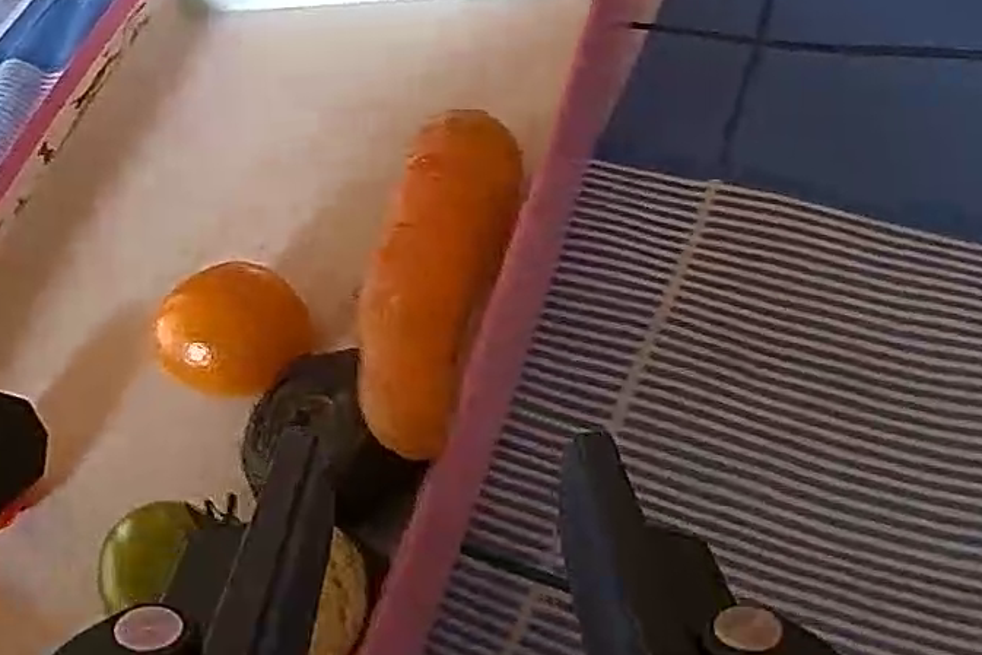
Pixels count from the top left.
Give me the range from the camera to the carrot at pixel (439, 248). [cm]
approximately 18.6 centimetres

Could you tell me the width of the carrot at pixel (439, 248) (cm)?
approximately 2.5 centimetres

